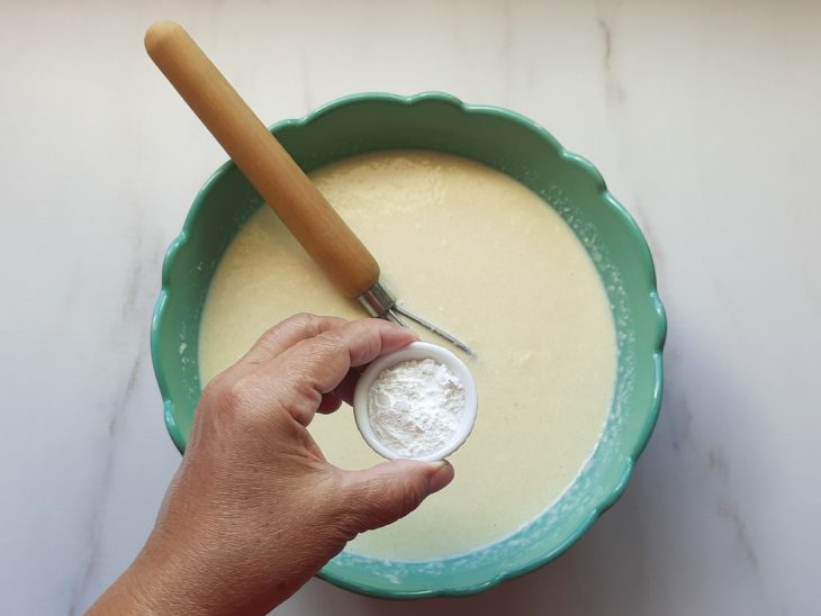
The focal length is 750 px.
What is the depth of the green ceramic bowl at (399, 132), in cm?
38.0
